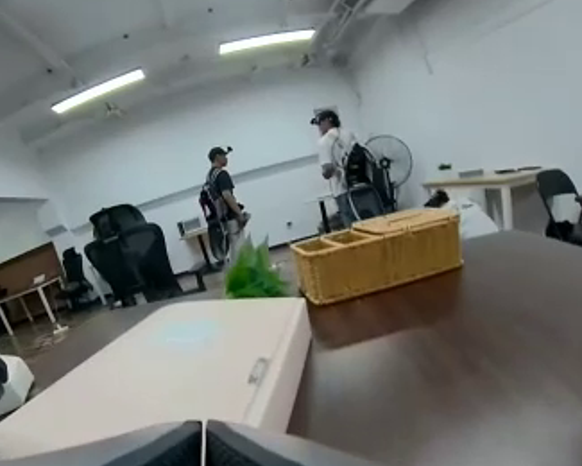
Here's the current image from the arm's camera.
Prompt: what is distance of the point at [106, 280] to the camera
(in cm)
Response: It's 129.9 cm away.

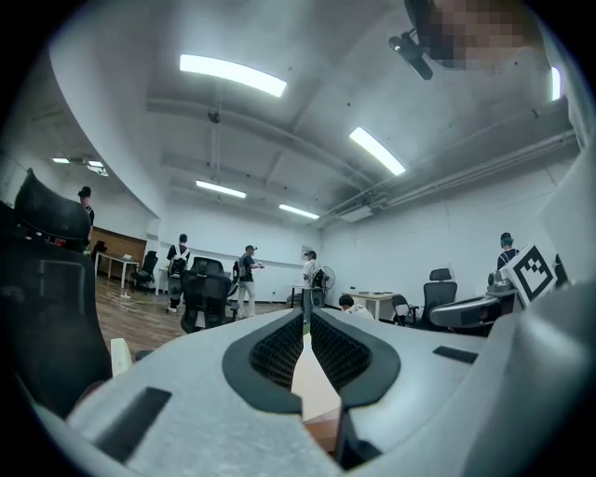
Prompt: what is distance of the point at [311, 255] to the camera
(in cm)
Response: It's 314.6 cm away.

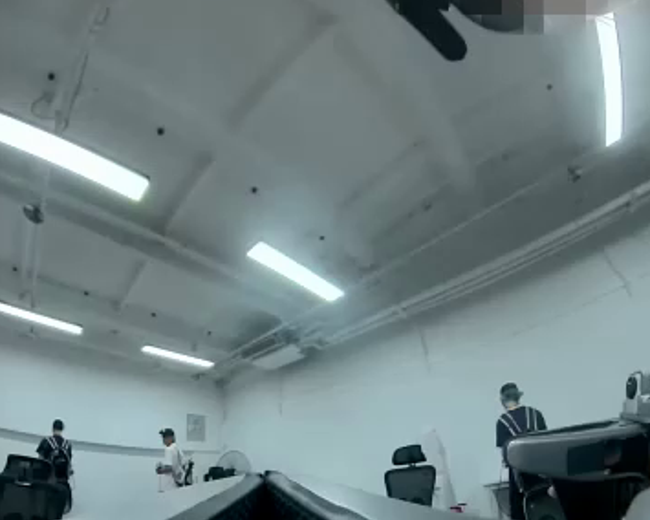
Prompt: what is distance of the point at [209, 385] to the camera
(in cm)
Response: It's 509.2 cm away.

